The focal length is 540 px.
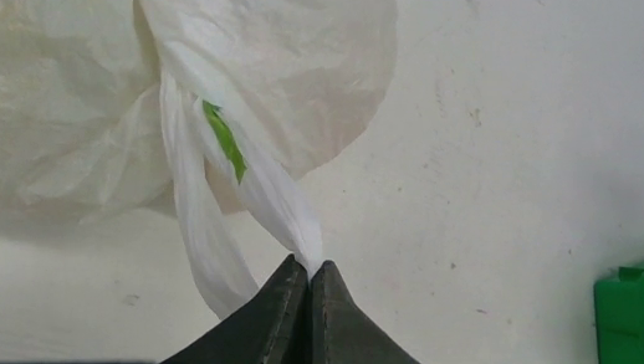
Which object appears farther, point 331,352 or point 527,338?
point 527,338

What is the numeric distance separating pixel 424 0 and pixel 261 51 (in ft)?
0.763

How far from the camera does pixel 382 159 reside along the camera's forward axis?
39.6cm

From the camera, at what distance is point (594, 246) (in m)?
0.565

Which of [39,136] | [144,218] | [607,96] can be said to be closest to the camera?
[39,136]

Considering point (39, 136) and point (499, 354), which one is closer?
point (39, 136)

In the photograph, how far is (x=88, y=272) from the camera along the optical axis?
0.917 feet

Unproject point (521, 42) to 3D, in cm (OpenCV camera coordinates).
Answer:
(18.4, -12.8, 49.6)

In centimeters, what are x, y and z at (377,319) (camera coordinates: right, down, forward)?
(4.1, 10.1, 38.9)

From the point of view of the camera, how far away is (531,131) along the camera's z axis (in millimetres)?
502

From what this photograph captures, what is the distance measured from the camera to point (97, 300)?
281mm

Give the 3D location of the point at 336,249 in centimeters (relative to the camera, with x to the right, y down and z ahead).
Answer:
(1.0, 4.6, 37.0)

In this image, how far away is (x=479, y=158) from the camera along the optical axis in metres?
0.458

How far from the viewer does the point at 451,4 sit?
44.2 centimetres

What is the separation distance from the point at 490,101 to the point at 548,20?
12.4 centimetres

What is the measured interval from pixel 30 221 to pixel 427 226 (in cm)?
27.5

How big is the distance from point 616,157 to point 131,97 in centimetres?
54.0

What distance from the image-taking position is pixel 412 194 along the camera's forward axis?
1.352ft

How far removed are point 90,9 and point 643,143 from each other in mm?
624

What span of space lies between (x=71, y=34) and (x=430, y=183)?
27.9 centimetres

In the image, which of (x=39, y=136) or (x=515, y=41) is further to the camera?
(x=515, y=41)

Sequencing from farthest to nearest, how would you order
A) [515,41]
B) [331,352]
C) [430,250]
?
[515,41], [430,250], [331,352]

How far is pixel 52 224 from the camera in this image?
0.886 feet
